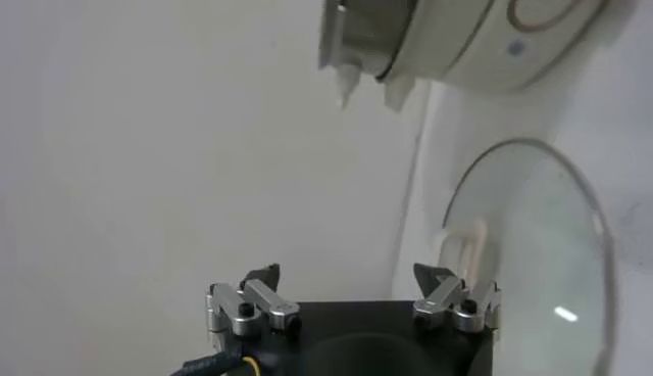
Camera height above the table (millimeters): 212
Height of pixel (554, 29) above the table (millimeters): 38
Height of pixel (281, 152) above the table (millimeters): 275
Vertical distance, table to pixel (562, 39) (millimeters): 26
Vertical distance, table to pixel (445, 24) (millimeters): 119
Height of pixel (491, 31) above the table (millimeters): 81
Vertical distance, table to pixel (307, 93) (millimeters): 239
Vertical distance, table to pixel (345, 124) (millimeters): 154
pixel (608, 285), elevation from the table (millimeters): 0
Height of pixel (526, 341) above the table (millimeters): 0
